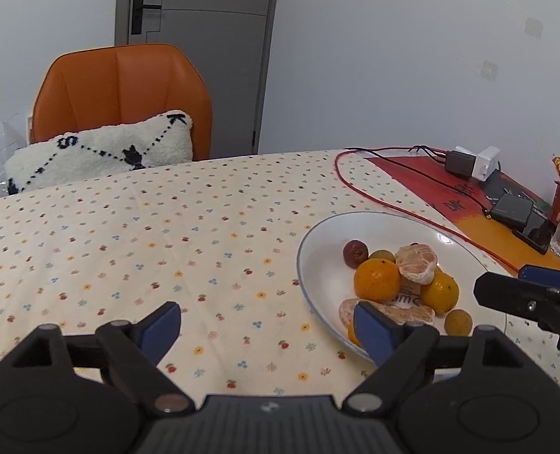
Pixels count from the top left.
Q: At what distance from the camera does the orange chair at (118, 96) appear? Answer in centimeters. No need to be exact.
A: 76 centimeters
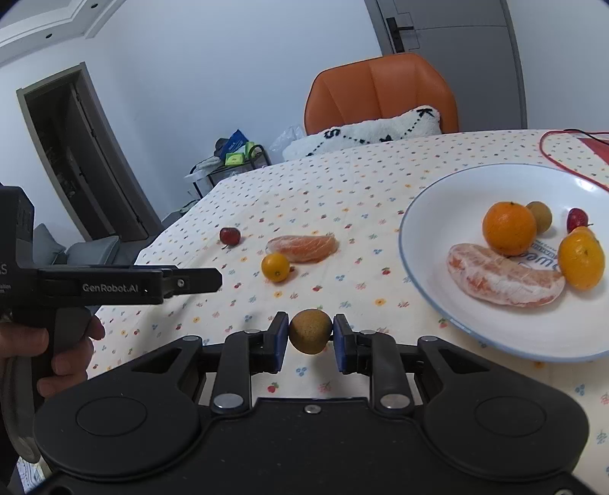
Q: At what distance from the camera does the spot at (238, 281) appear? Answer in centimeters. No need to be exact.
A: 28 centimeters
